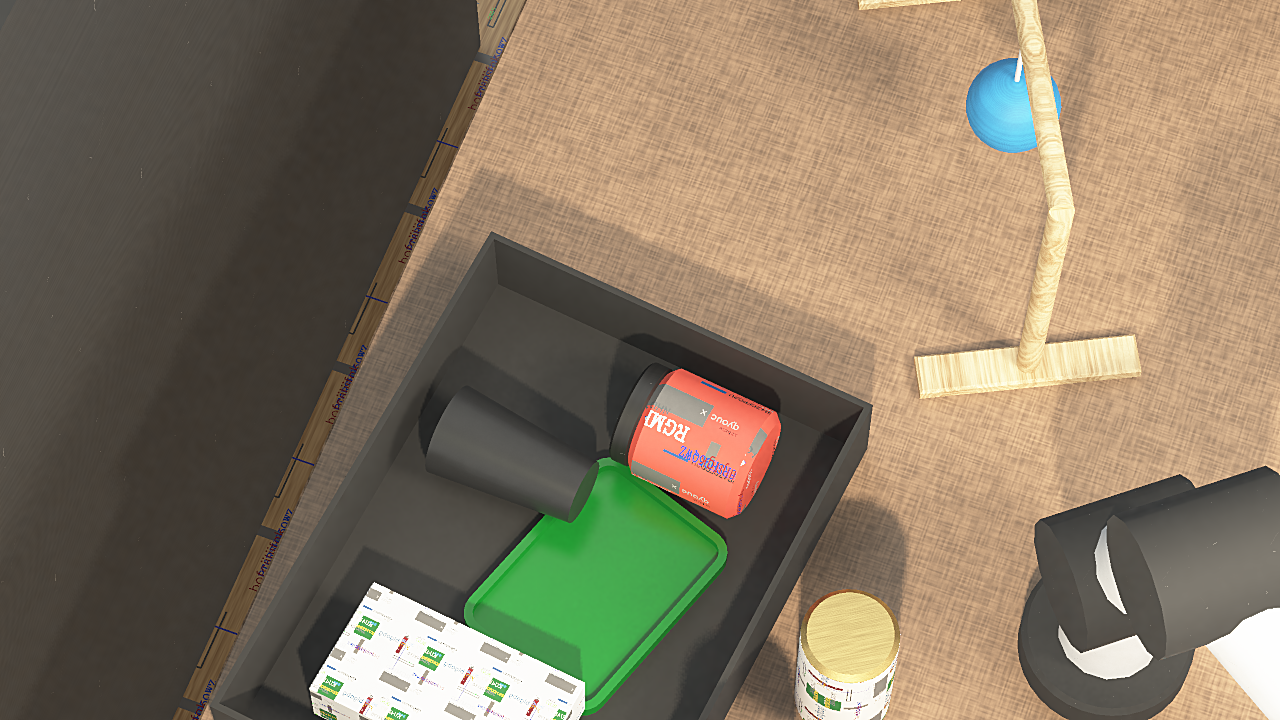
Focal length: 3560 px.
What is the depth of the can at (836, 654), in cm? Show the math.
True size ~ 6.5 cm
Opposite edges: (798, 651), (896, 661)
Apparent size = sqrt((896 - 798)**2 + (661 - 651)**2) = 99 px
Depth = focal length * true size / apparent size = 3560 * 6.5 / 99 = 233.7 cm
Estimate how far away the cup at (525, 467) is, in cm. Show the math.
True size ~ 11.5 cm
Opposite edges: (438, 424), (587, 498)
Apparent size = sqrt((587 - 438)**2 + (498 - 424)**2) = 166 px
Depth = focal length * true size / apparent size = 3560 * 11.5 / 166 = 246.6 cm
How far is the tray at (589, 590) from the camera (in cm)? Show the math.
True size ~ 15.0 cm
Opposite edges: (531, 656), (671, 499)
Apparent size = sqrt((671 - 531)**2 + (656 - 499)**2) = 210 px
Depth = focal length * true size / apparent size = 3560 * 15.0 / 210 = 254.3 cm
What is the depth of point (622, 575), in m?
2.488
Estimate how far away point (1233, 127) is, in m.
2.645
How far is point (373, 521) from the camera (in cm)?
251.0
